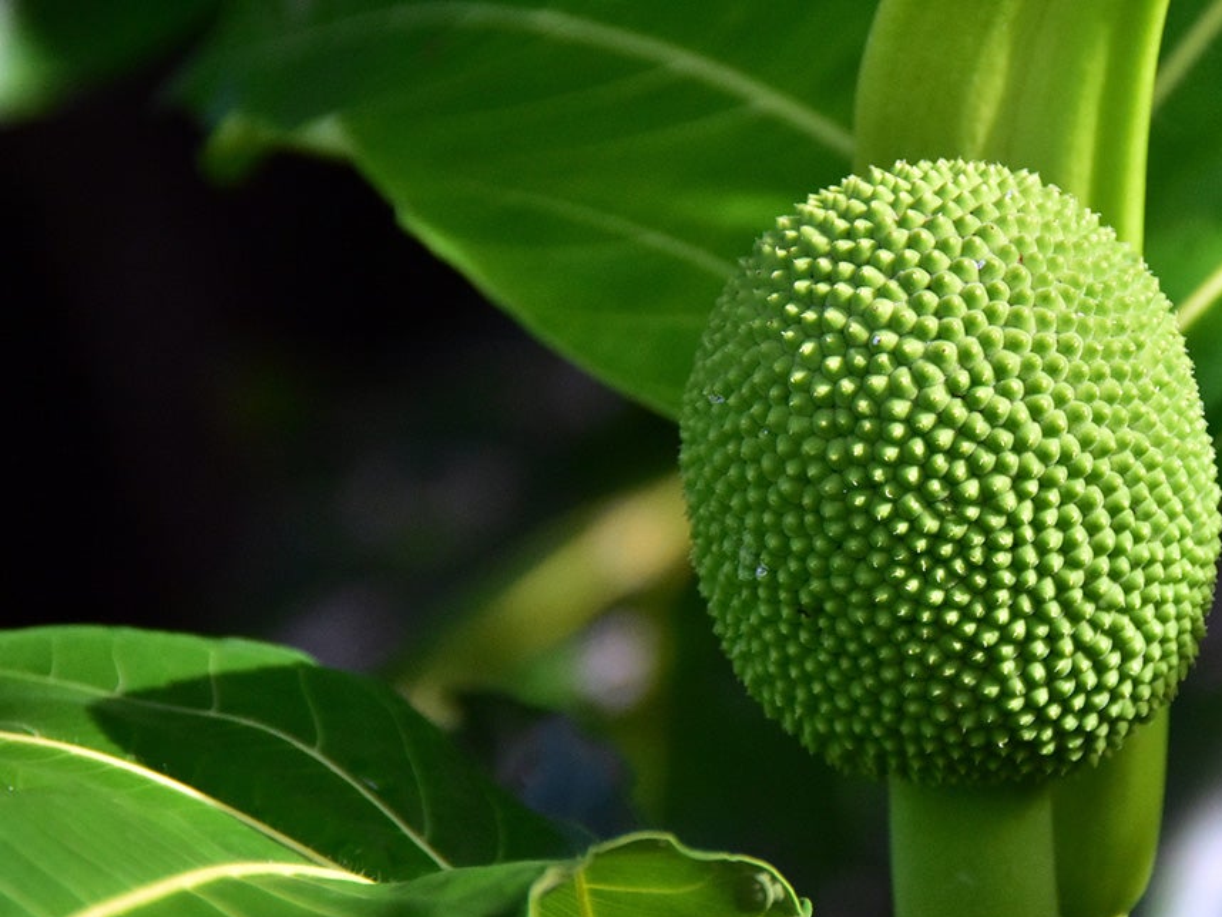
Is the camera closer to the point at x=331, y=39 than to the point at x=912, y=70? (yes/no)
no

what is distance of the green breadfruit fruit @ x=950, y=479 to the camera
311 mm, roughly.

Give me the depth of the point at x=769, y=383.
Roughly 314 mm.

Give the depth of the point at x=547, y=84 relative to the camera.
404 mm, roughly.

How far do you reckon the green breadfruit fruit @ x=950, y=479 is from the point at x=912, y=70?
Roughly 54 mm.

I'd like to know the distance between the point at x=331, y=39 and the point at x=547, y=84.
My estimate is 45 mm.

